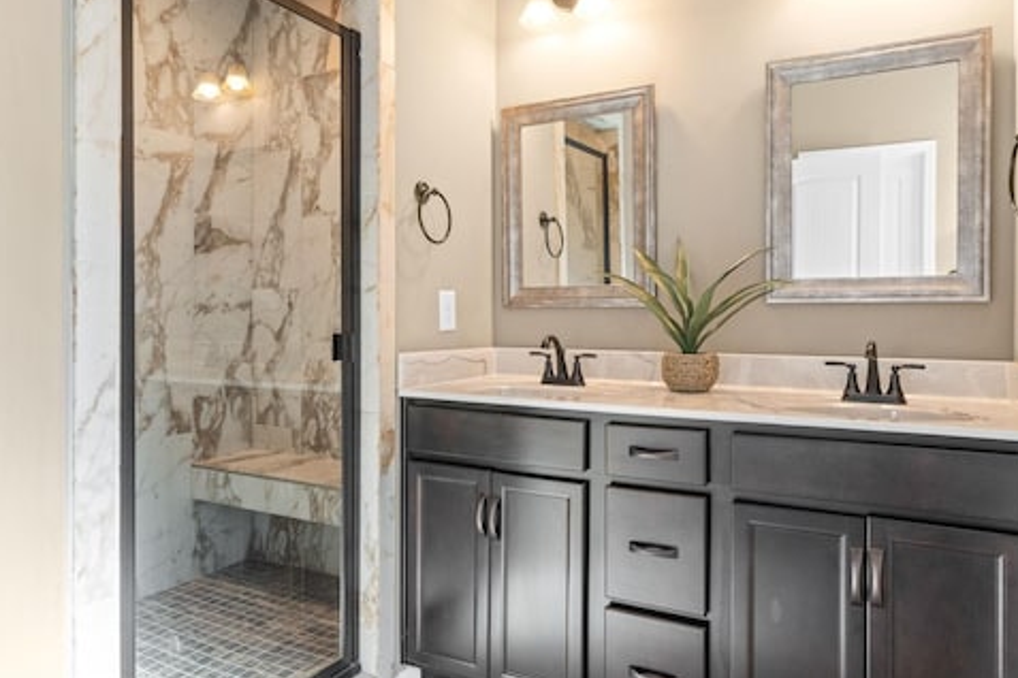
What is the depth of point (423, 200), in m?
2.238
